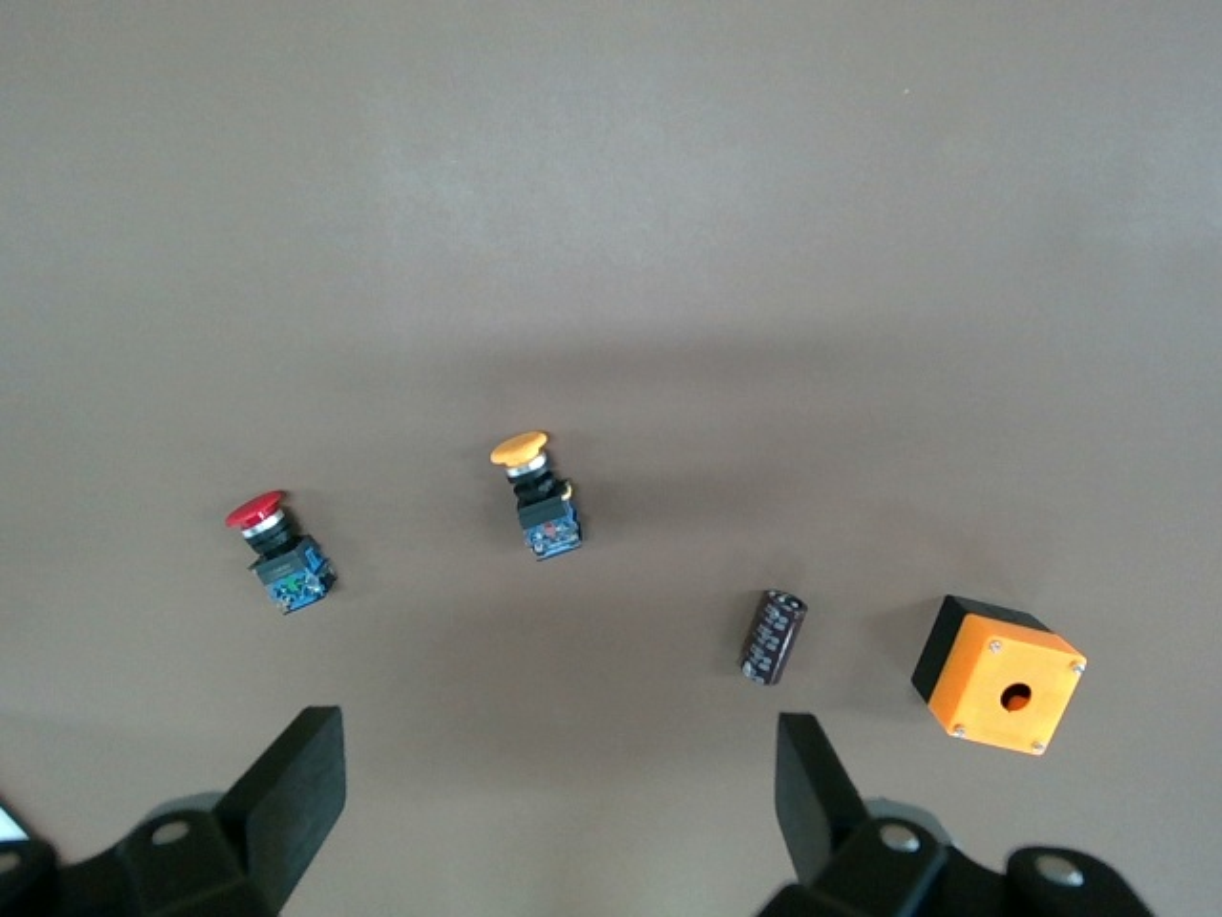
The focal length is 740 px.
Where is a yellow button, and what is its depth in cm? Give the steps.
Position in the image: (520, 449)
Opposite edges: (493, 464), (547, 436)
Span in pixels = √((547 − 493)² + (464 − 436)²) = 61 px
Real span ≈ 3.9 cm
Distance = focal length × real span / span in pixels = 740 × 3.9 / 61 = 47.3 cm
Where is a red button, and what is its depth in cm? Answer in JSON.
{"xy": [264, 505], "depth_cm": 49.0}
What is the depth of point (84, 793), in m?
0.569
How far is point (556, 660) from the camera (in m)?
0.546
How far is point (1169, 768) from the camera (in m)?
0.582
